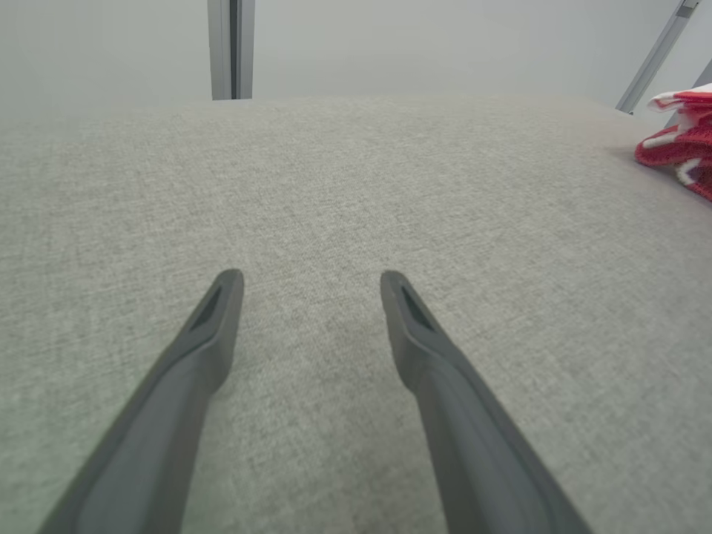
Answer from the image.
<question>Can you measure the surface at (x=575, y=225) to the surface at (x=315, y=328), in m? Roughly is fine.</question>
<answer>0.15 metres</answer>
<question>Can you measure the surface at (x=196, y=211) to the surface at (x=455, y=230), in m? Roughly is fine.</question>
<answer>0.11 metres</answer>
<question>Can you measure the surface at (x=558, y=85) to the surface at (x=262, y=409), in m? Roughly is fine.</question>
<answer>1.04 metres</answer>
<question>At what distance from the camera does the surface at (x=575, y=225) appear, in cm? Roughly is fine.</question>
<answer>19 centimetres</answer>
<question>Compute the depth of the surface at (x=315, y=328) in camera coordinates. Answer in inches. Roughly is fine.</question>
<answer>4 inches</answer>
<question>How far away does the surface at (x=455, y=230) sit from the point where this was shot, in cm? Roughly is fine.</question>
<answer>16 centimetres</answer>
